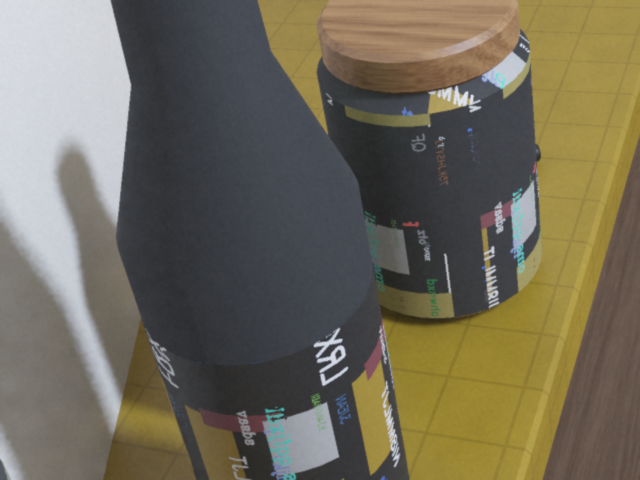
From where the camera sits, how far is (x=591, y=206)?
1.598 feet

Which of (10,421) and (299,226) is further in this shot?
(10,421)

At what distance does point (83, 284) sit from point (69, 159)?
0.044m

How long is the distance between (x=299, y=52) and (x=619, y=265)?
45.77 inches

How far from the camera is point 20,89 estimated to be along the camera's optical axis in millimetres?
372

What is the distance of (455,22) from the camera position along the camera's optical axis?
1.274ft

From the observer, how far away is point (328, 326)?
0.278 m

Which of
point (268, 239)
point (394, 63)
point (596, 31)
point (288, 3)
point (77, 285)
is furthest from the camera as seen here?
point (288, 3)

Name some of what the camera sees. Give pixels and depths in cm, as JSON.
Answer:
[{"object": "jar", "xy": [436, 146], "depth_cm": 39.3}]

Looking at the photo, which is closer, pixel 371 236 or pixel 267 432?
pixel 267 432

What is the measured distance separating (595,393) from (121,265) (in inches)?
45.39

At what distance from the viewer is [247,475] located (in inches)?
11.88

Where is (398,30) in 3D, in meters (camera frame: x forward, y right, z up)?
(0.390, 0.026, 0.069)

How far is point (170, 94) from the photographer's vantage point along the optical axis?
0.816ft

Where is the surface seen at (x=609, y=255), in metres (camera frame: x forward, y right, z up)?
(1.718, 0.421, -0.023)

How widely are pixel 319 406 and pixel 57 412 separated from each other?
12.0 centimetres

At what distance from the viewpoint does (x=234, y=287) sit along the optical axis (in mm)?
262

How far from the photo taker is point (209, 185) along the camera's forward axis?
0.836ft
